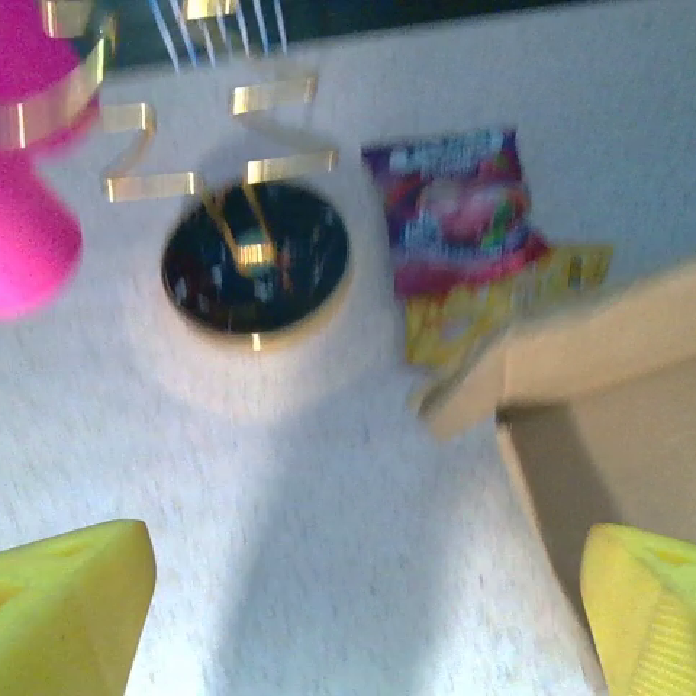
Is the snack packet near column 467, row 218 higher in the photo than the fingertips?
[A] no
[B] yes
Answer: [B] yes
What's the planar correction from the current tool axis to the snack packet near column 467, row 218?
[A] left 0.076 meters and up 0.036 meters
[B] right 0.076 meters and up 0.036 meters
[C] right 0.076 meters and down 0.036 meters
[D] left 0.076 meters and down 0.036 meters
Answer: [C] right 0.076 meters and down 0.036 meters
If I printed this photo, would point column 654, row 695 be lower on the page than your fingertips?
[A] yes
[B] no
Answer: [A] yes
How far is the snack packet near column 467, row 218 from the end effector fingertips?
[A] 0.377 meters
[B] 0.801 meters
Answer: [A] 0.377 meters
